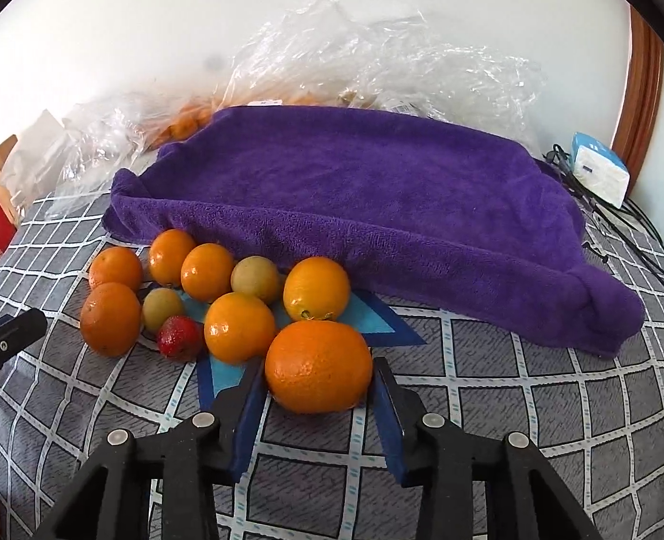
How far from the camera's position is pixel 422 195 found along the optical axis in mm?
220

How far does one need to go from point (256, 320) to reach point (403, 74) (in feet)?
1.178

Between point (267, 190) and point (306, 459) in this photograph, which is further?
point (267, 190)

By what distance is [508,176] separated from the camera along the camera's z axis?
0.789 ft

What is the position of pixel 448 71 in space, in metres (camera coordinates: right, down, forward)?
(0.151, -0.256, 0.292)

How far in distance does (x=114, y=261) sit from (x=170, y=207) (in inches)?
1.97

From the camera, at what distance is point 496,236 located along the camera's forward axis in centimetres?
18.9

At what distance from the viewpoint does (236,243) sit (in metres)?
0.162

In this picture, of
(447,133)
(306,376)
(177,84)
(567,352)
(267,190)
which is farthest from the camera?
(177,84)

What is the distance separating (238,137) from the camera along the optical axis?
287mm

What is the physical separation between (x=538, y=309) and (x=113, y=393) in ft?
0.743

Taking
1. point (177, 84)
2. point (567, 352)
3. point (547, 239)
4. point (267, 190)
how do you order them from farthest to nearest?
1. point (177, 84)
2. point (267, 190)
3. point (547, 239)
4. point (567, 352)

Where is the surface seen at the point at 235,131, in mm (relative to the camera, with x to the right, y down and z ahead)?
(-104, -155, 288)

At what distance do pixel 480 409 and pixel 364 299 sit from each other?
3.28 inches

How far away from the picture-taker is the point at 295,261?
15.9cm

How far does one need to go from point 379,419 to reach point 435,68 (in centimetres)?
38.9

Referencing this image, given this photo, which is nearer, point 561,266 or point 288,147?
point 561,266

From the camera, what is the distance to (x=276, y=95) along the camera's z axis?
33.3 centimetres

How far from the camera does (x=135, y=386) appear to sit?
11.6 centimetres

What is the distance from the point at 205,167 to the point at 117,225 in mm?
100

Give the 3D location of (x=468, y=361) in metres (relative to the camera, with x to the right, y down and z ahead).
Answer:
(0.069, 0.044, 0.131)

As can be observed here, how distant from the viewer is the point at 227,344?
0.117m

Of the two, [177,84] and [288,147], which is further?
[177,84]
